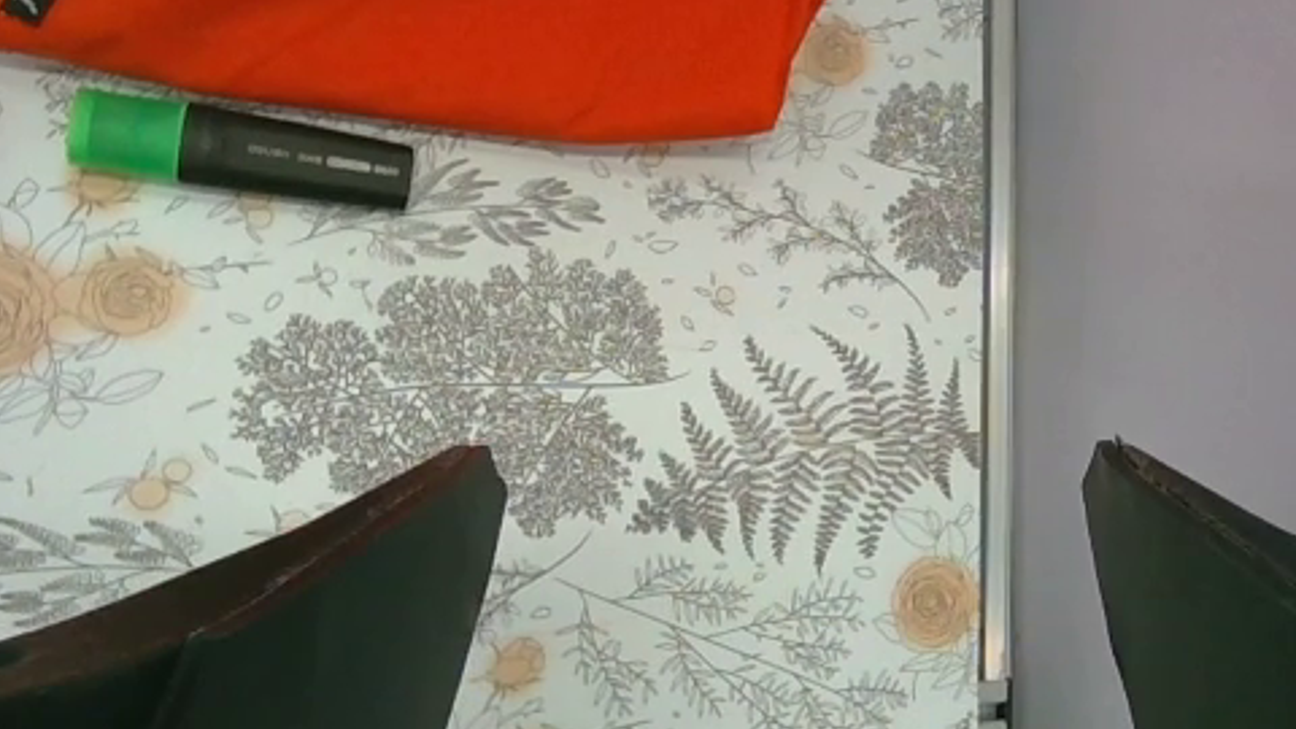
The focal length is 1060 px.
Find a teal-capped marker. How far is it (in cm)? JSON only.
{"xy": [130, 136], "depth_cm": 34.2}
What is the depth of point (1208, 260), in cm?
40.5
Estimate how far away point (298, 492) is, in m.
0.370
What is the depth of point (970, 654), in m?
0.460
